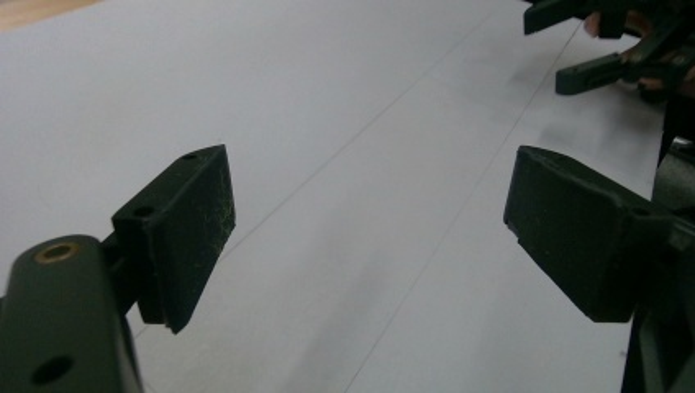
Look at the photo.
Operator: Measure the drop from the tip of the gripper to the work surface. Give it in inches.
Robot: The drop is 3.9 inches.
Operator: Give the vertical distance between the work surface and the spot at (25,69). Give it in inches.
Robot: It's 0.0 inches up.
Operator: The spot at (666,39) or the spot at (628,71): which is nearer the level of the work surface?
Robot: The spot at (628,71) is lower.
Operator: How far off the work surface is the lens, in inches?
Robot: The camera is at 7.1 inches.
